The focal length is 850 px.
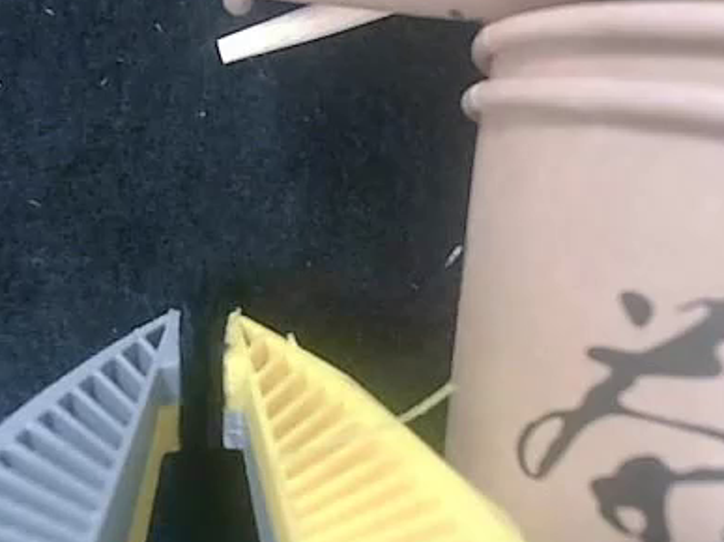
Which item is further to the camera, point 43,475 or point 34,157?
point 34,157

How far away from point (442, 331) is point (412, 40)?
4.8 cm

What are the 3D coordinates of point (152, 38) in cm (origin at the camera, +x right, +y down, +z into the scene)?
(-3.4, -3.8, 13.4)

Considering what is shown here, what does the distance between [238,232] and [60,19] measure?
1.78 inches

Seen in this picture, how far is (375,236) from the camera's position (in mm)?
140

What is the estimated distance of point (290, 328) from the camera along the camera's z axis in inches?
5.44

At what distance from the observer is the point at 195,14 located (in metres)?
0.135

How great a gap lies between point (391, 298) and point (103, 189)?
5.0cm

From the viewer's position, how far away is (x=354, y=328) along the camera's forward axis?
14.0 centimetres

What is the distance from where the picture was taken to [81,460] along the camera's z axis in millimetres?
97

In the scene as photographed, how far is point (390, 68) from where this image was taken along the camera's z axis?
0.459ft

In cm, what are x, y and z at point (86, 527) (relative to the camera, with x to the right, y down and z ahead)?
(-2.8, 2.7, 8.8)

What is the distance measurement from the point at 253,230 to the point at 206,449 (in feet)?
0.116

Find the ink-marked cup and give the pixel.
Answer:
(668, 395)

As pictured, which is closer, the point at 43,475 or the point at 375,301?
the point at 43,475

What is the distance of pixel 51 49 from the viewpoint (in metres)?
0.132

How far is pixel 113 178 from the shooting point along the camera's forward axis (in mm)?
134
